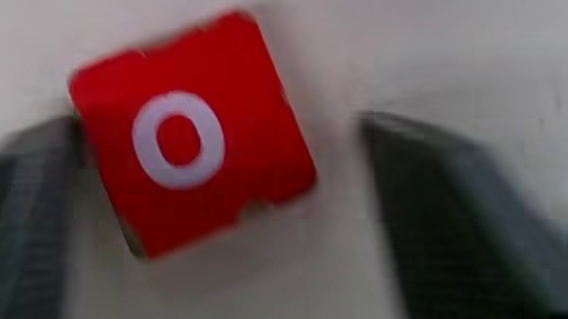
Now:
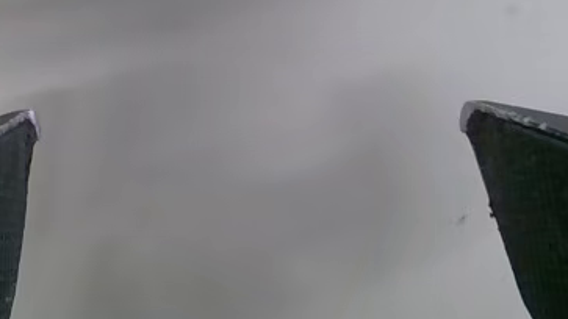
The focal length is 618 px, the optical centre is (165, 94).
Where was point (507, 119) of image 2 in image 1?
on the gripper
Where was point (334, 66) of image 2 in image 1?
out of view
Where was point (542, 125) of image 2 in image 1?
on the gripper
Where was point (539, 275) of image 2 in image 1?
on the gripper
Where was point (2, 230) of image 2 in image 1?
on the gripper
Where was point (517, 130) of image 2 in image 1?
on the gripper
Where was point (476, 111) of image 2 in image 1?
on the gripper
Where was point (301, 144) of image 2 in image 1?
out of view
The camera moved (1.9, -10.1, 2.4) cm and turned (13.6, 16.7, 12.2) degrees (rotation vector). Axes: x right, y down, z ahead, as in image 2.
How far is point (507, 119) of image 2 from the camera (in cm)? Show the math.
Match in image 1: it moves with the camera, so can't triangulate
Depth by eye ≈ 8.8 cm
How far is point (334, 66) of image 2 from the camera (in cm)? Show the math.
Match in image 1: out of view, so can't triangulate
Depth by eye ≈ 13.6 cm
